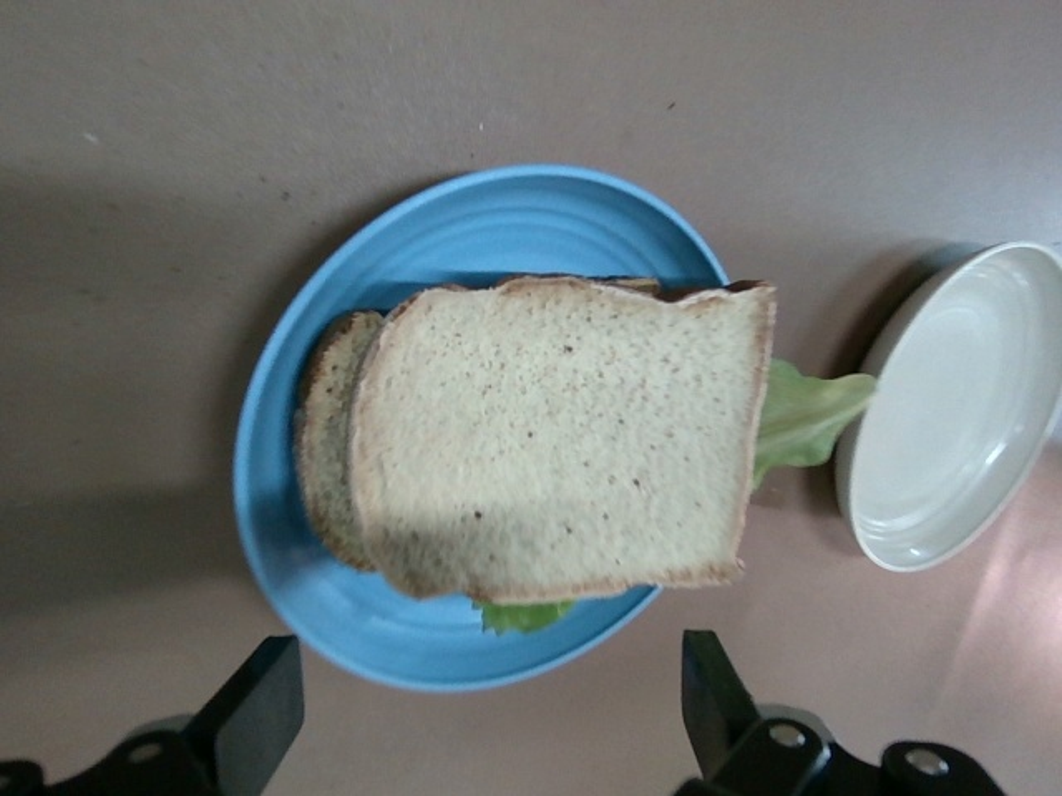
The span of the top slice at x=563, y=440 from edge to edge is 13 cm.
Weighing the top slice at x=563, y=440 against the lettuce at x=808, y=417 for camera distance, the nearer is the top slice.
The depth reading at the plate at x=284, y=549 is 21 cm.
